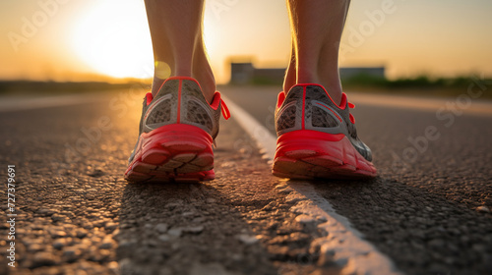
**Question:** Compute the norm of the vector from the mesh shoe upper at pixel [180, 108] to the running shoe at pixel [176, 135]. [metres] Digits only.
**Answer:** 0.036

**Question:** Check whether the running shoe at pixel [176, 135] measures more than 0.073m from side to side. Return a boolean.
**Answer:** true

